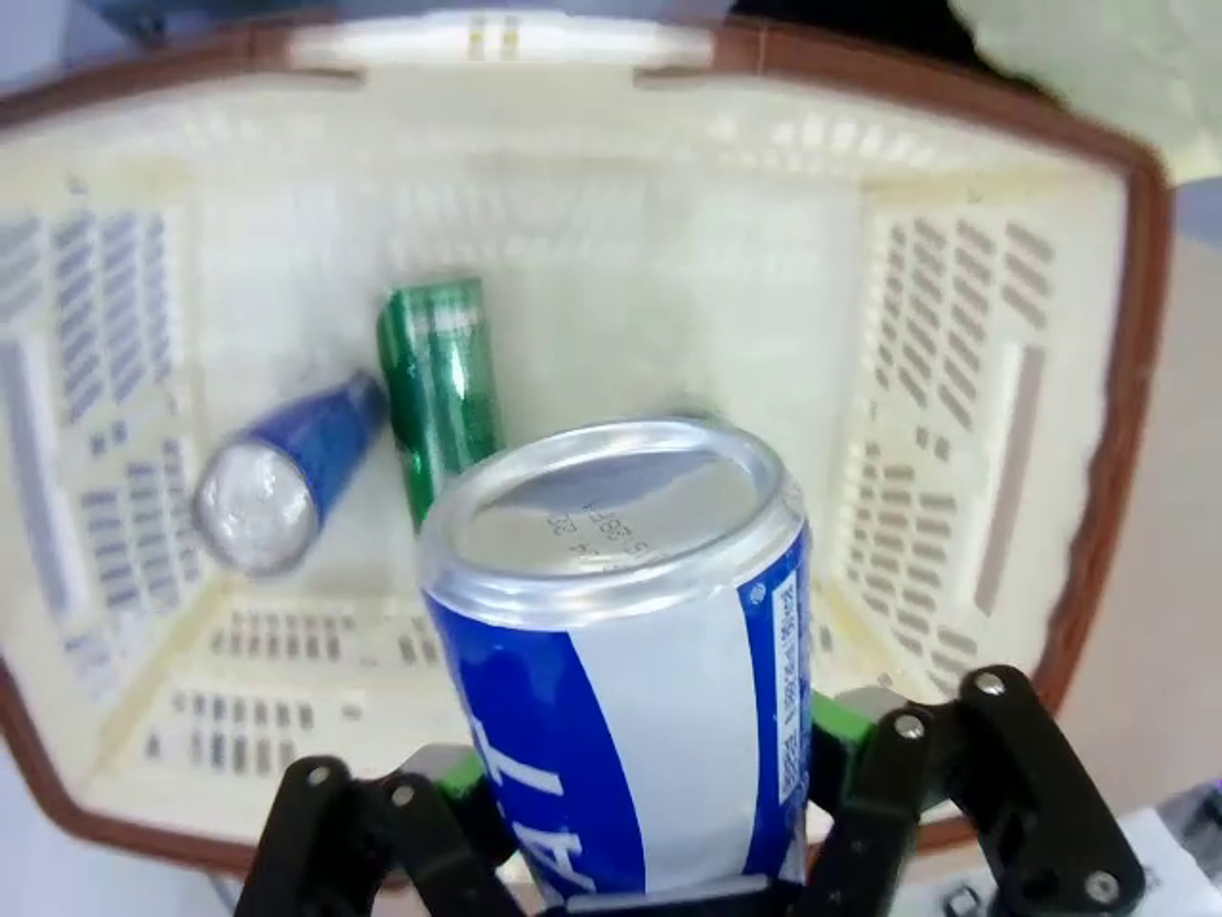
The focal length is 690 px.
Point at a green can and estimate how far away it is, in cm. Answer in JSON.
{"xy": [440, 390], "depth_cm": 29.9}
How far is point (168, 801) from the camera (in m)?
0.208
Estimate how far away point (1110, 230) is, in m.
0.160
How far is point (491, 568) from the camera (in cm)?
8.7
